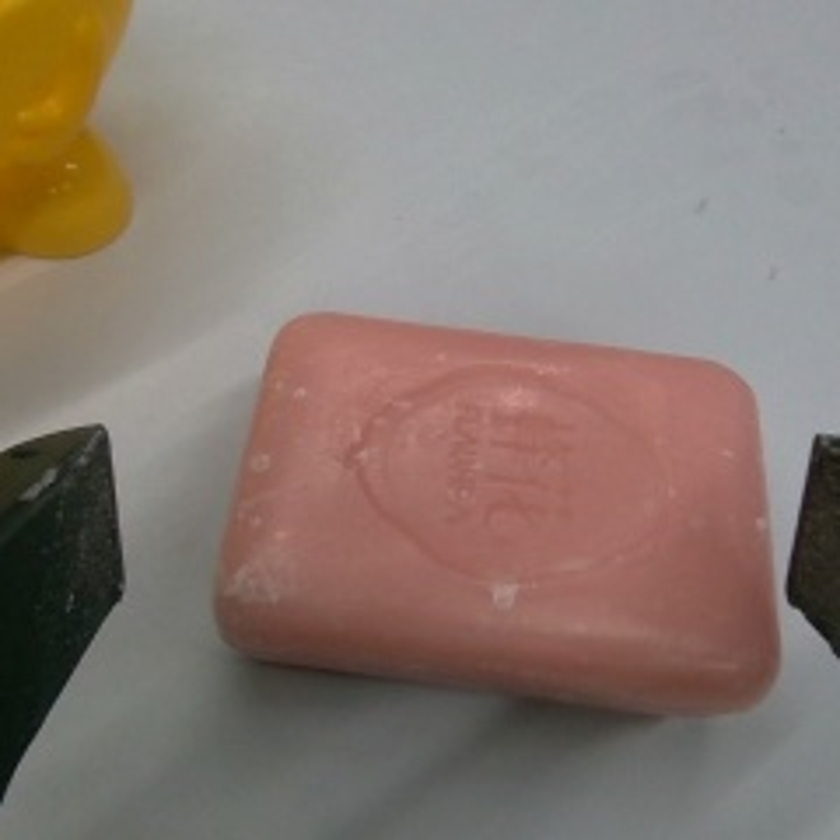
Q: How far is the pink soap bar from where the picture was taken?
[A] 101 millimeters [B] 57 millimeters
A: A
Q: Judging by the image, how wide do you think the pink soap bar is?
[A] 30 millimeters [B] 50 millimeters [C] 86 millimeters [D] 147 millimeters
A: B
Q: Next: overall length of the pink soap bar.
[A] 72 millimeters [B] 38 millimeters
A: A
